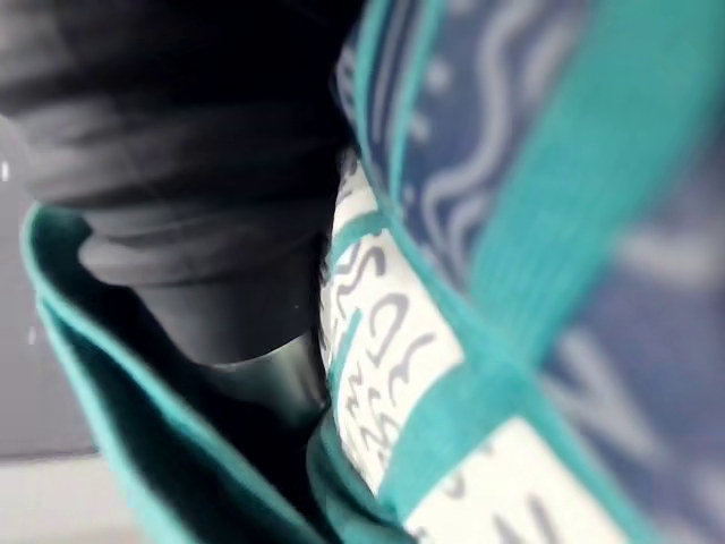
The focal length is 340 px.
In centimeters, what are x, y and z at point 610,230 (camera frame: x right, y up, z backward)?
(5.1, 1.1, -6.8)

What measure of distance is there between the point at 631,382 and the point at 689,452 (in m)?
0.01

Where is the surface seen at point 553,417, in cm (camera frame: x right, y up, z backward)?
(4.6, -3.1, -7.9)

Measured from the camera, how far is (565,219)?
7.2 cm

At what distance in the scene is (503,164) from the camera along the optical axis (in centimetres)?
7.9

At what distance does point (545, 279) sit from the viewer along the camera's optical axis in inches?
2.99

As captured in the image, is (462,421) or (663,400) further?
(462,421)

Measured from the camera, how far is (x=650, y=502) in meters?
0.07

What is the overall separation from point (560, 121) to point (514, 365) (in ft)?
0.19

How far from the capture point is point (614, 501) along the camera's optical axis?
7.0 cm

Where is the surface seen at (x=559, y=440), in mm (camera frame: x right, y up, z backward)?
(47, -36, -79)

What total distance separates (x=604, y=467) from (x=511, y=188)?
63 millimetres

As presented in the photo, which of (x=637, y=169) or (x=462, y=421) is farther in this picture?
(x=462, y=421)

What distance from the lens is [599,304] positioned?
0.07 metres

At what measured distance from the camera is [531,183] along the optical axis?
75 millimetres

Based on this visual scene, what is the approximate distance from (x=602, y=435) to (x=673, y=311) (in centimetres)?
2.9

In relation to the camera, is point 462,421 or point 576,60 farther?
point 462,421

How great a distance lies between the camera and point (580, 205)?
2.75 inches

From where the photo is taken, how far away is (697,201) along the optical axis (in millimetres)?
60

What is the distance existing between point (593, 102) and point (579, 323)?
0.145 feet
